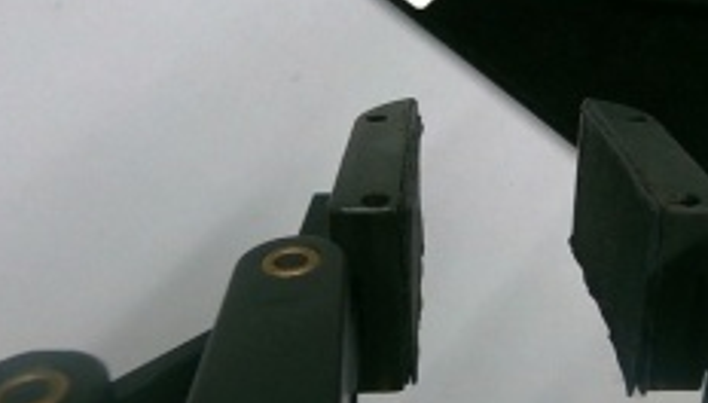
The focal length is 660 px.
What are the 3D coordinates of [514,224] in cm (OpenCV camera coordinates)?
(4.1, 0.6, 16.5)

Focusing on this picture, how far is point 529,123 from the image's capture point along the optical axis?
0.576 ft

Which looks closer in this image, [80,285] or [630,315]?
[630,315]

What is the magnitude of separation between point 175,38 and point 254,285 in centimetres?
12.1

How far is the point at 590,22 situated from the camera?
18.5 centimetres

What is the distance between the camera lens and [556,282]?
0.526 ft

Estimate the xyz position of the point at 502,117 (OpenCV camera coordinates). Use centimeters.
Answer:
(4.0, -2.3, 17.6)

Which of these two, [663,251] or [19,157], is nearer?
[663,251]

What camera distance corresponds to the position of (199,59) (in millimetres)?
177

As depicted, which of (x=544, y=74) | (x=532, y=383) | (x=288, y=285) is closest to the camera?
(x=288, y=285)

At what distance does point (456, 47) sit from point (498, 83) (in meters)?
0.016

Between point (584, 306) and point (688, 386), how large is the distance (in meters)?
0.077

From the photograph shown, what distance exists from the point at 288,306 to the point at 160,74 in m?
0.120

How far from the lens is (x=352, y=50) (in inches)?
7.11

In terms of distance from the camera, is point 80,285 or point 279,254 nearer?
point 279,254

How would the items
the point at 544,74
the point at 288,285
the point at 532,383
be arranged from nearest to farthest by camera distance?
the point at 288,285 < the point at 532,383 < the point at 544,74

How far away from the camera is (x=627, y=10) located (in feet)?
0.615

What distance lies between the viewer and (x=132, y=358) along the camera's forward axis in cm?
15.1

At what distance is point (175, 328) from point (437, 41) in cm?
10.0

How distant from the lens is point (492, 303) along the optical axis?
0.519 ft

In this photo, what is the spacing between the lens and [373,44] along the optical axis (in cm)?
18.2

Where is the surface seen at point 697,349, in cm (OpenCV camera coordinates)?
(4.4, 1.9, 8.1)

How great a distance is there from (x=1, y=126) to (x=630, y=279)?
148mm
